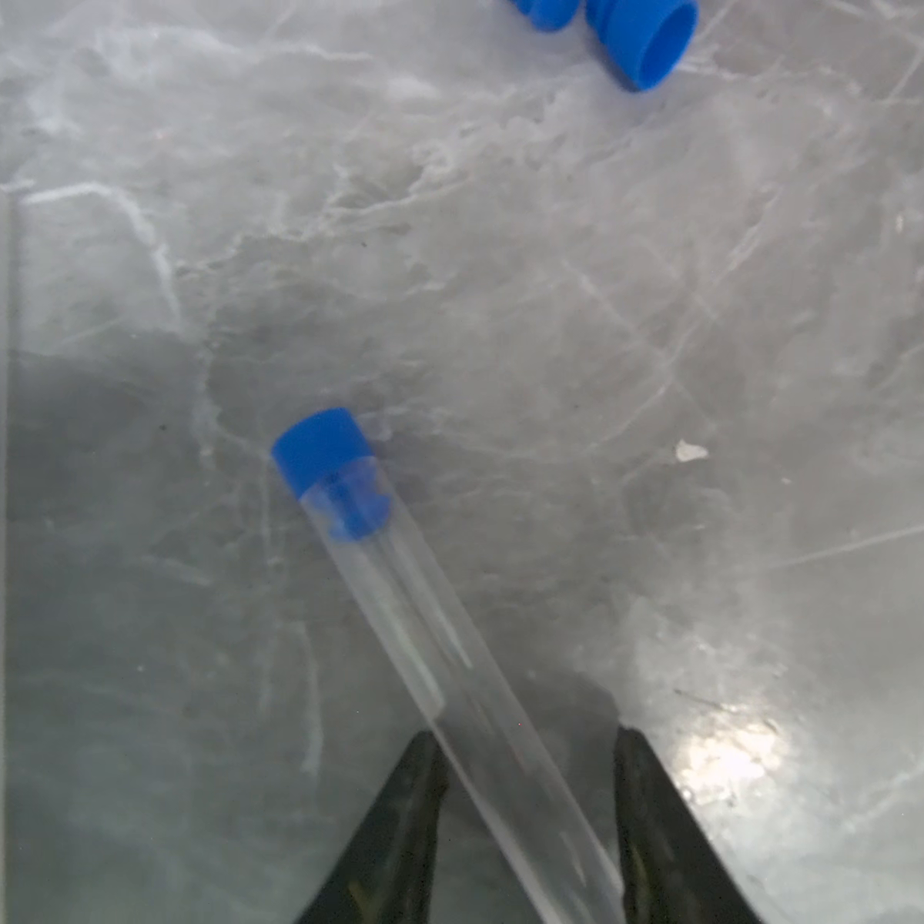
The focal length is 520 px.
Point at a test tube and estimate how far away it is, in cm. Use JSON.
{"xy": [430, 637], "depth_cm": 9.8}
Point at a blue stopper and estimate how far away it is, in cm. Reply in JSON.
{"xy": [645, 30], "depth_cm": 9.5}
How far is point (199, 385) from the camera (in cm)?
10.2
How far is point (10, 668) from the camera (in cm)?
9.8
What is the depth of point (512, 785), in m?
0.096
